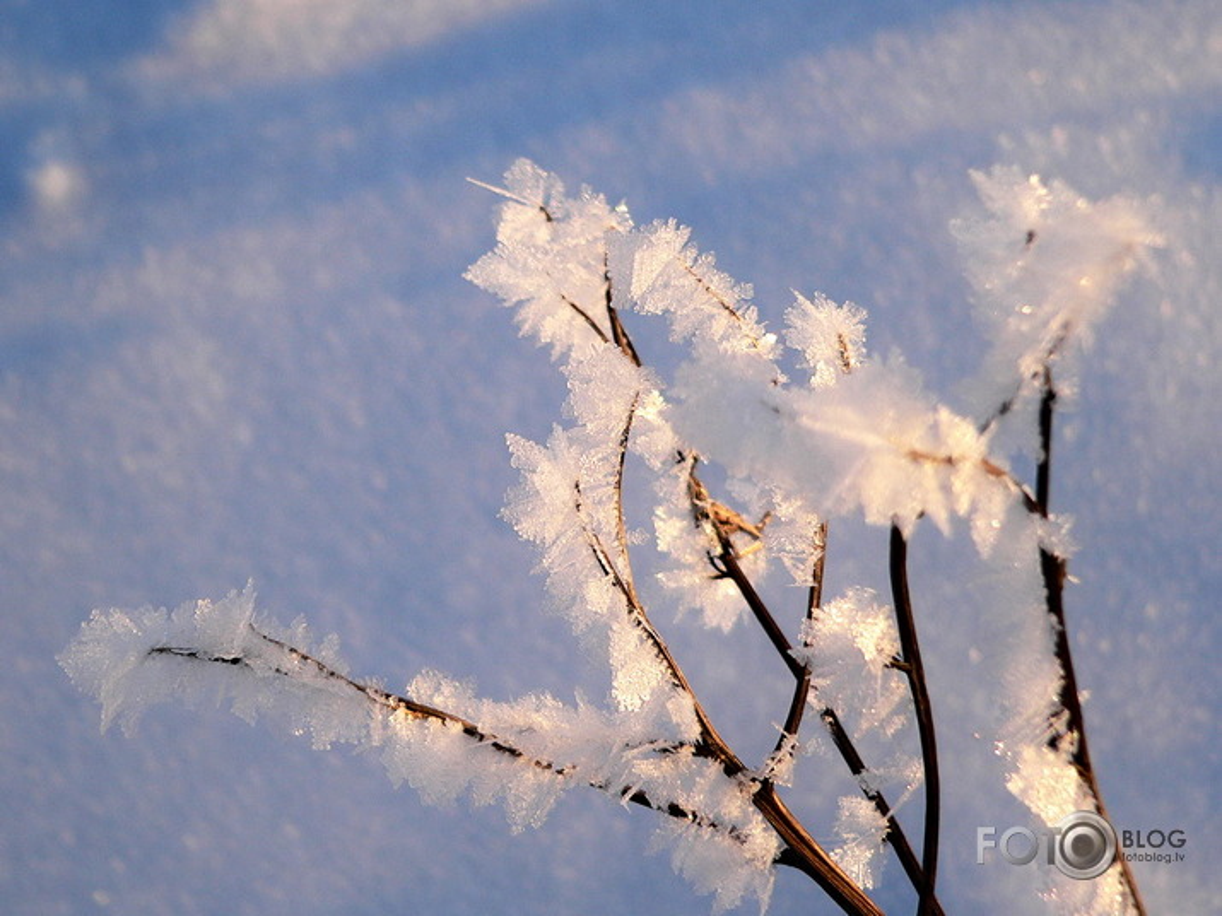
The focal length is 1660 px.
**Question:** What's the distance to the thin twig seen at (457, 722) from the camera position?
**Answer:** 0.200 m

